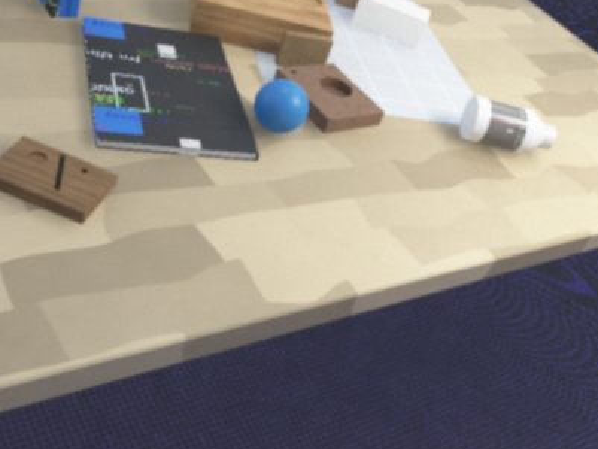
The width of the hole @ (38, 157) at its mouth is 1.6 centimeters.
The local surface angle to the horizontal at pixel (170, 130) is 0°.
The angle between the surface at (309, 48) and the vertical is 0°.
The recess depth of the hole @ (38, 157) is 0.3 centimeters.
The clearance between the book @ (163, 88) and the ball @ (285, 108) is 0.9 centimeters.
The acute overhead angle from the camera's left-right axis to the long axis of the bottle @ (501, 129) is 2°.
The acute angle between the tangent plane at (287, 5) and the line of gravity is 85°.
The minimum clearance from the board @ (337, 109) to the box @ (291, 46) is 0.8 centimeters.
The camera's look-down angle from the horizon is 38°.
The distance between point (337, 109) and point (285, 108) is 9.4 centimeters.
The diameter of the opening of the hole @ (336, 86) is 4.1 centimeters.
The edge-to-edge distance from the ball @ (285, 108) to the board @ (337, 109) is 2.6 centimeters.
